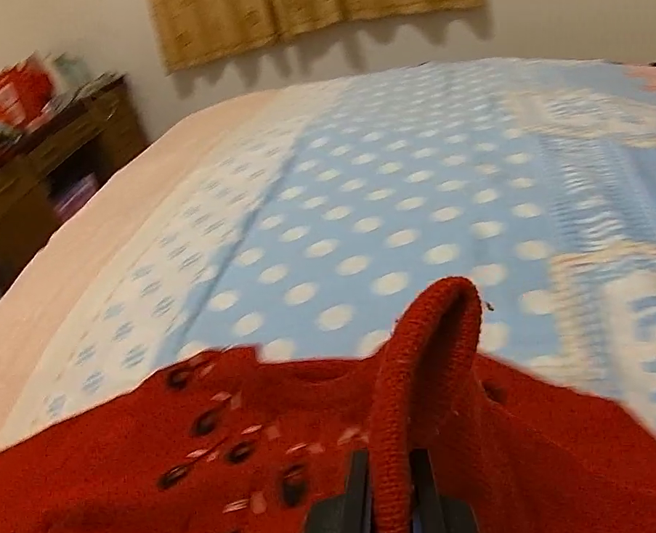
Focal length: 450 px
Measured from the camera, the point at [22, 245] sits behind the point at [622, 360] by 1296 millimetres.
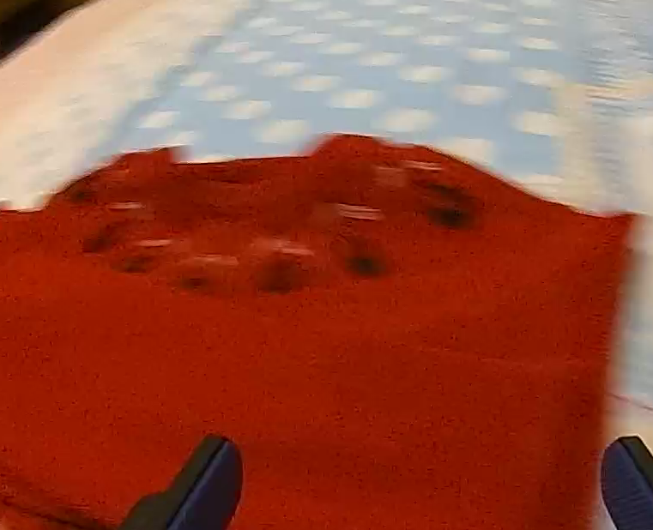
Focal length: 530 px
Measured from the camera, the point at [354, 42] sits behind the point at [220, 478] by 377 millimetres.
